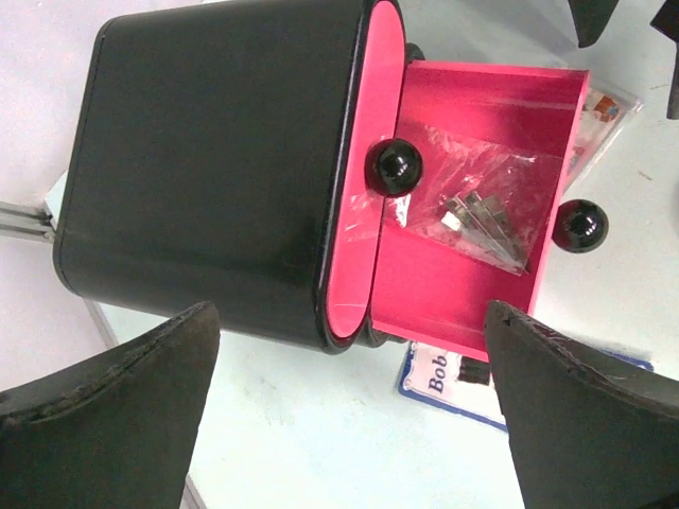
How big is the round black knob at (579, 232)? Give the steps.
True size ≈ 2.9 cm
Edge pixels: (576, 253), (586, 201)
Size in the image = sqrt((586 - 576)^2 + (253 - 201)^2) = 53 px
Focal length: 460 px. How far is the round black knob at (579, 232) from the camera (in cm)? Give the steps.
Distance from the camera = focal length * true size / size in the image = 460 * 2.9 / 53 = 25.2 cm
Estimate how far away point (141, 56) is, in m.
0.273
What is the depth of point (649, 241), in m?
0.319
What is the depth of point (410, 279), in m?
0.306
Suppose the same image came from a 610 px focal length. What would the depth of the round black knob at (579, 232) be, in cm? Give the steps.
Distance from the camera = focal length * true size / size in the image = 610 * 2.9 / 53 = 33.4 cm
